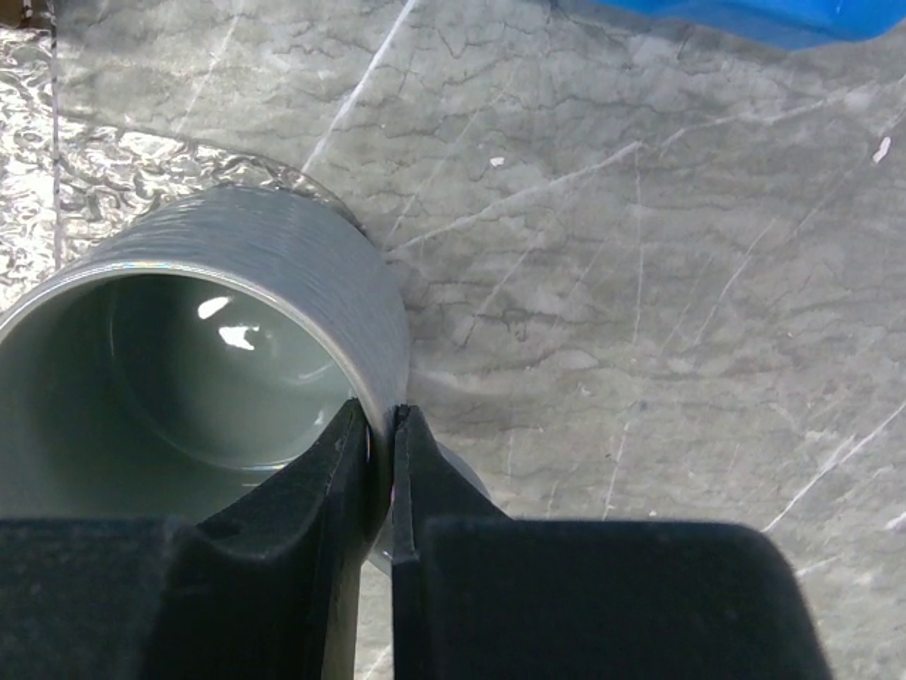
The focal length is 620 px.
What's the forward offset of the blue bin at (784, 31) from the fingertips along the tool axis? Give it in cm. 7.4 cm
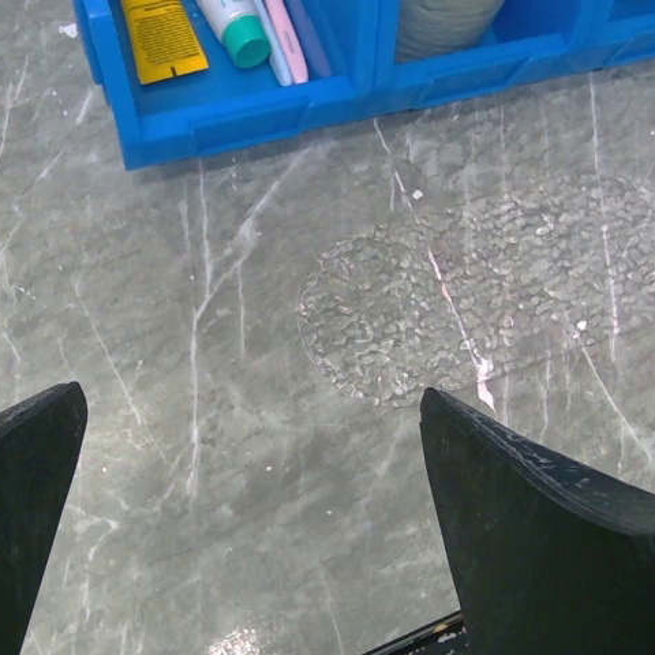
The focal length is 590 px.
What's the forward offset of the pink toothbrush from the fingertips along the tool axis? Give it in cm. 33.2 cm
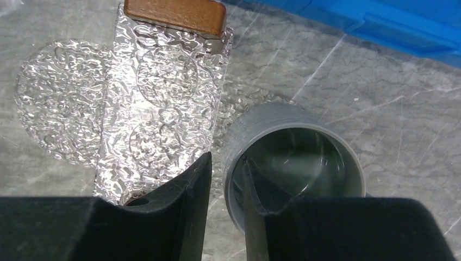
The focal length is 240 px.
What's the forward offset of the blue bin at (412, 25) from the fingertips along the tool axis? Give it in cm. 8.1 cm
